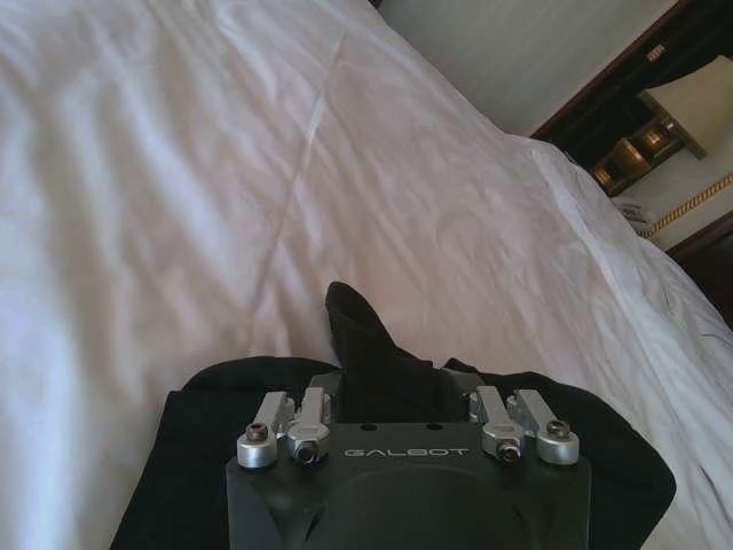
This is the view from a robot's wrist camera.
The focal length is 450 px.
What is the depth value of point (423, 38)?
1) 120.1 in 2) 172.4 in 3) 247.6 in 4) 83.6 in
1)
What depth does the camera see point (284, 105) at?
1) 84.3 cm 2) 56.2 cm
2)
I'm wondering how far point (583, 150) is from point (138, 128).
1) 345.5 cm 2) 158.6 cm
1)
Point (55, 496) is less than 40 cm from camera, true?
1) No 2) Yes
2)
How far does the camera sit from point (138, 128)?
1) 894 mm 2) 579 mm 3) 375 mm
3)
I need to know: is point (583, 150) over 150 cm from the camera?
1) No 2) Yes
2)
